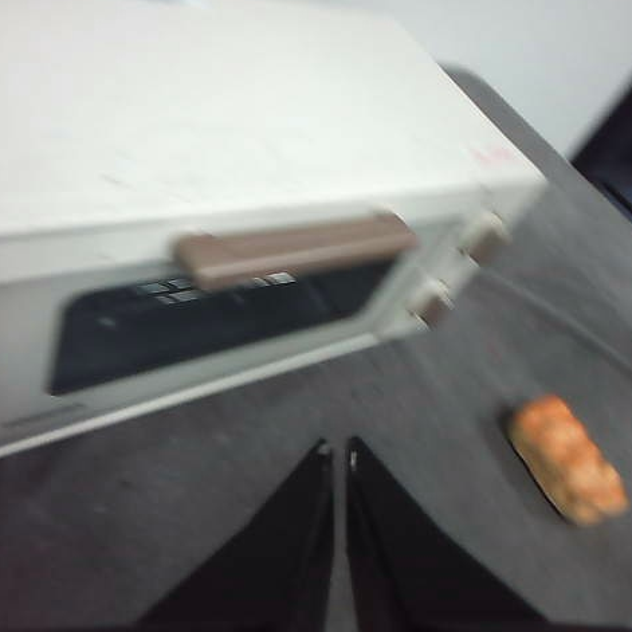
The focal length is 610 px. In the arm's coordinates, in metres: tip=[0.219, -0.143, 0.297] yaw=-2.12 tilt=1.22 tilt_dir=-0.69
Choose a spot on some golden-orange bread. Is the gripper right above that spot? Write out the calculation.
Golden-orange bread: at (578, 481)
Where the gripper would land: below the image
Gap right in the image ≈ 0.289 m
Gap up in the image ≈ 0.199 m
Image right, in the arm's axes = (cos(yaw), sin(yaw)) = (cos(-2.12), sin(-2.12)) = (-0.522, -0.853)
Image up, in the arm's axes = (-sin(yaw), cos(yaw)) = (0.853, -0.522)
Move = gap right × image right + gap up × image up = 0.289 × (-0.522, -0.853) + 0.199 × (0.853, -0.522) = (0.019, -0.350) m
Target = tip + move = (0.219, -0.143) + (0.019, -0.350) = (0.238, -0.493) m
Distance to move = √(0.019² + (-0.350)²) = 0.351 m
Lined up (within 0.02 m)? 0.351 ≥ 0.02, so no
